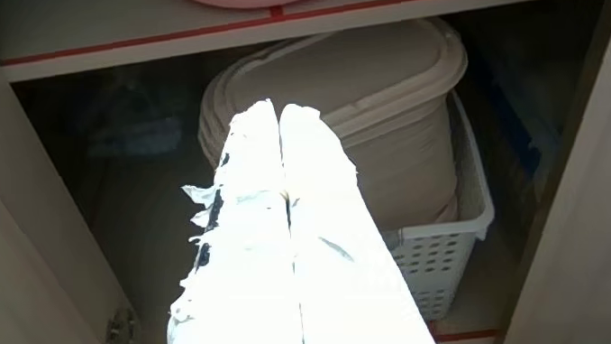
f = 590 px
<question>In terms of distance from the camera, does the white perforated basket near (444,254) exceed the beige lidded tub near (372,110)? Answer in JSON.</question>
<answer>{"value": true}</answer>
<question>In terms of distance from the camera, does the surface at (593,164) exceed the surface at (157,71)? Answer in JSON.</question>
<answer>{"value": false}</answer>
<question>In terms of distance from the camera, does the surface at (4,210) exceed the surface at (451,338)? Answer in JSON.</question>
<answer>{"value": false}</answer>
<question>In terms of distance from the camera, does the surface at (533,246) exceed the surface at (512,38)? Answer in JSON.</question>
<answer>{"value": false}</answer>
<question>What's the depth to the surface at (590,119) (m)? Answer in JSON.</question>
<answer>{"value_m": 0.394}</answer>
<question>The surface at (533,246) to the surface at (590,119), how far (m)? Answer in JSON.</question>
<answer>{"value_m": 0.144}</answer>
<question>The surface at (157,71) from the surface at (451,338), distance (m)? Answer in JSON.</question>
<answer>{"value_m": 0.634}</answer>
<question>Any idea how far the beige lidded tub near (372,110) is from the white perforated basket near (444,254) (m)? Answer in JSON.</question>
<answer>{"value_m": 0.191}</answer>
